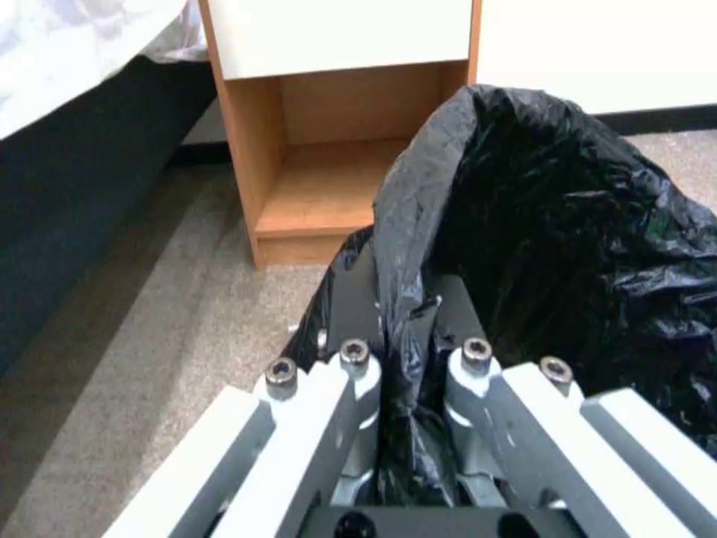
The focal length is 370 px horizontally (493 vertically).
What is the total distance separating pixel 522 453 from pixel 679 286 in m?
0.169

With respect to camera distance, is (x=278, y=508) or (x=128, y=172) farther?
(x=128, y=172)

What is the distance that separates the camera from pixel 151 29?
0.426 m

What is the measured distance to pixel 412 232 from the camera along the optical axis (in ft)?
0.375

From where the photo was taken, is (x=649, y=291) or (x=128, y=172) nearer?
(x=649, y=291)

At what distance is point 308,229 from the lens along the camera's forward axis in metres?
0.674

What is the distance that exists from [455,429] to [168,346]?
0.618m

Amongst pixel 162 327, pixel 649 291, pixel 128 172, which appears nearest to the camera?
pixel 649 291

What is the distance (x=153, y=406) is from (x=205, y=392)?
0.245ft

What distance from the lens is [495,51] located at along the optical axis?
0.872 meters

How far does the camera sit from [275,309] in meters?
0.646

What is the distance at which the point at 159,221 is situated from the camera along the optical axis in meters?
0.863

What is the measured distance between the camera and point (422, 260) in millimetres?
108

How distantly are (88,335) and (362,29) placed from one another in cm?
60.2

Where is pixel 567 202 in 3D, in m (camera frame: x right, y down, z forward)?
(0.112, -0.026, 0.191)

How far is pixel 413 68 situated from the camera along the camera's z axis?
2.729ft

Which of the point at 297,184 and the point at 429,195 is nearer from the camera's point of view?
the point at 429,195

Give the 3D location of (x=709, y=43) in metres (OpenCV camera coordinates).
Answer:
(0.810, -0.382, 0.826)

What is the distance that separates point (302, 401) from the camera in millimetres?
79

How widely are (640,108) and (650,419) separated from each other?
110.3cm

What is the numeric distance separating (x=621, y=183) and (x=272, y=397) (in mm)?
192

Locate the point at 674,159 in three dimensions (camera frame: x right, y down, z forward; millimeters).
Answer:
(752, -189, 847)

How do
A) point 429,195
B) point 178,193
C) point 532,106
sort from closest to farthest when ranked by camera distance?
point 429,195, point 532,106, point 178,193
